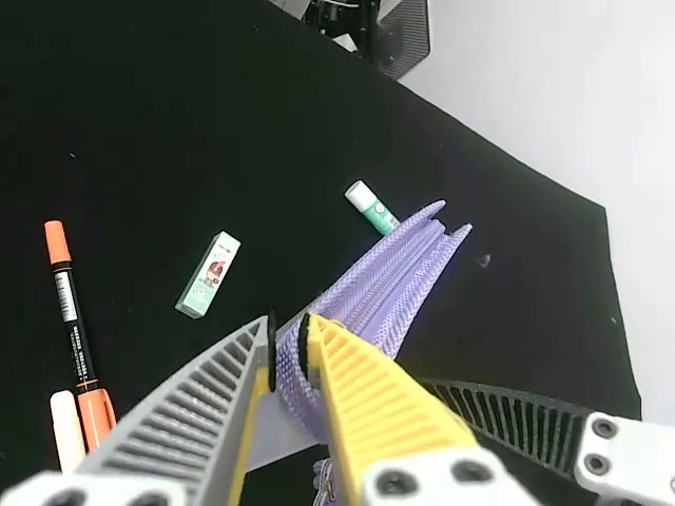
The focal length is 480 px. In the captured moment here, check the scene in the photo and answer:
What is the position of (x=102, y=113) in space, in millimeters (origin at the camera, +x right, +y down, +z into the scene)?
(-164, -97, 333)

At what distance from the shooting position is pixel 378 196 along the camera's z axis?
0.46 m

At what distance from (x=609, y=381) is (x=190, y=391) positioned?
1.885 feet

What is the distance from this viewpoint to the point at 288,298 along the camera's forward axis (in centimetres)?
36.4

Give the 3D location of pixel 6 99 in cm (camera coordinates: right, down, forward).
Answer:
(-20.2, -9.3, 29.1)

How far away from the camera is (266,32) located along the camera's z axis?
0.43m

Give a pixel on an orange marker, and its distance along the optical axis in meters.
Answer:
(73, 328), 0.280 meters

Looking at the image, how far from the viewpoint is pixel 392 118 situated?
507 mm

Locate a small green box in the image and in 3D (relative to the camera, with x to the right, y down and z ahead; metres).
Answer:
(210, 274), at (-0.090, 0.015, 0.335)

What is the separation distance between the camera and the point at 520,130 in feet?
2.88

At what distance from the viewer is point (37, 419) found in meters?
0.26

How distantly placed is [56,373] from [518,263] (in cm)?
45.0

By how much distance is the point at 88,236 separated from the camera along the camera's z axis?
0.30 metres

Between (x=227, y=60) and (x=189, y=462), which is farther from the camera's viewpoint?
(x=227, y=60)

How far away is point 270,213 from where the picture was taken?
0.38 m

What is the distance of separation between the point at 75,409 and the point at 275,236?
0.18 m

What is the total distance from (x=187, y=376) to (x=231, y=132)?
1.057 feet

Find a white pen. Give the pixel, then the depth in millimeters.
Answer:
(64, 422), 260 millimeters

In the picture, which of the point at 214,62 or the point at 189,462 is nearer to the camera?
the point at 189,462

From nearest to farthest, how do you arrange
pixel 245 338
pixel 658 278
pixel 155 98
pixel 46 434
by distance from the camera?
1. pixel 245 338
2. pixel 46 434
3. pixel 155 98
4. pixel 658 278
